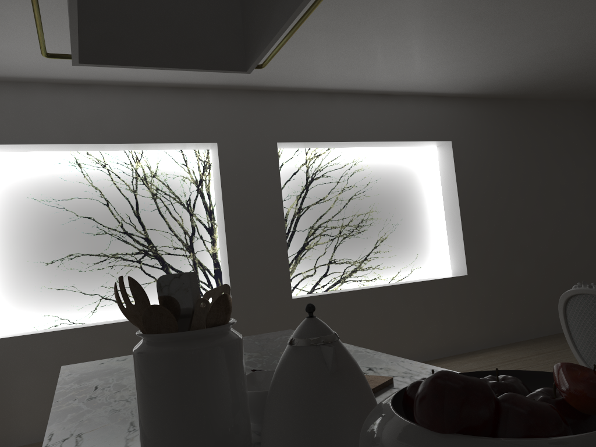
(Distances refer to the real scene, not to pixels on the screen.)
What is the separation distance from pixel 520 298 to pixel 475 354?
835 mm

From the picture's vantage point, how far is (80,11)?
1.12 meters

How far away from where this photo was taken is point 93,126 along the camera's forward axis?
3.64 m

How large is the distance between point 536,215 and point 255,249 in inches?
117

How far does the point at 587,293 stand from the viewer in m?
1.84

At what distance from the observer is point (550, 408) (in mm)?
401

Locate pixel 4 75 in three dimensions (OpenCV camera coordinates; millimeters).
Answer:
(-1909, -959, 3355)

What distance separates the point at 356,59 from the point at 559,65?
1849 millimetres

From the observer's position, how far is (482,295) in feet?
15.8

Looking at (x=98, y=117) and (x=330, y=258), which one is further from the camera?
(x=330, y=258)

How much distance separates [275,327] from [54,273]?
5.56ft

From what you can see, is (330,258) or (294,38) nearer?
(294,38)

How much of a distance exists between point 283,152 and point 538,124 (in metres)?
2.70

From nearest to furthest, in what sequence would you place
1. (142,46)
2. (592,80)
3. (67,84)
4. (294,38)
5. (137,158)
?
(142,46)
(294,38)
(67,84)
(137,158)
(592,80)

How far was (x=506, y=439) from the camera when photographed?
1.23 ft

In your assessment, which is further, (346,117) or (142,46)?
(346,117)

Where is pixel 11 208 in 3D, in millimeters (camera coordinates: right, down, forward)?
(-2082, -108, 3757)

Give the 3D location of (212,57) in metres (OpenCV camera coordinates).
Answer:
(-0.20, -0.39, 1.23)

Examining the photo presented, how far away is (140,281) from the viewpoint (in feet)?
13.3

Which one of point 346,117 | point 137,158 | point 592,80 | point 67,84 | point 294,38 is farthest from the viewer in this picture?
point 592,80

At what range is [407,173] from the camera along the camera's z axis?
5113mm

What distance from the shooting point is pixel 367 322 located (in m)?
4.32

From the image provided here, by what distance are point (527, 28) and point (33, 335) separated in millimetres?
3837
